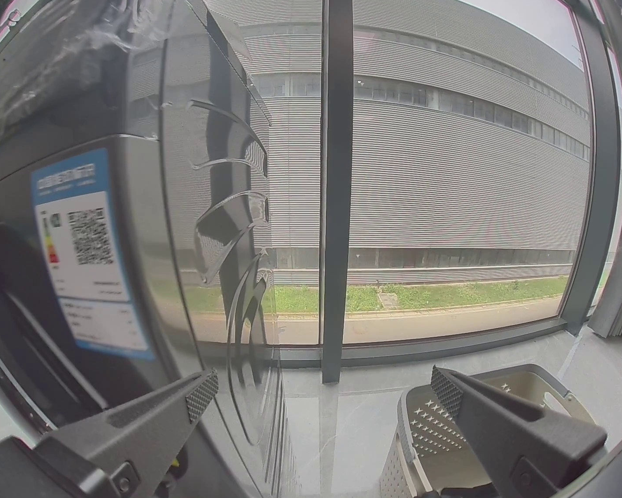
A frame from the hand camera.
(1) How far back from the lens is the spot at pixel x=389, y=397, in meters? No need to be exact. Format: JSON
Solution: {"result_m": 0.67}
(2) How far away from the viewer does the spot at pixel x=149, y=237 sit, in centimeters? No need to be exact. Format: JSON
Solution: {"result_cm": 10}
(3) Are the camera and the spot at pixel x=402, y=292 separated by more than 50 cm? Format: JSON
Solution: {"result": true}
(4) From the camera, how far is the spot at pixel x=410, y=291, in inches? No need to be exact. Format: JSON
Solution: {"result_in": 33}
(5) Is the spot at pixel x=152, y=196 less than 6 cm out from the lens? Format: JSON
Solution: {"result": false}
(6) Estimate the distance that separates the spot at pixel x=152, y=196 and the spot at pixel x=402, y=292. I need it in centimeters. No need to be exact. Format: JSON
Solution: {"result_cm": 89}
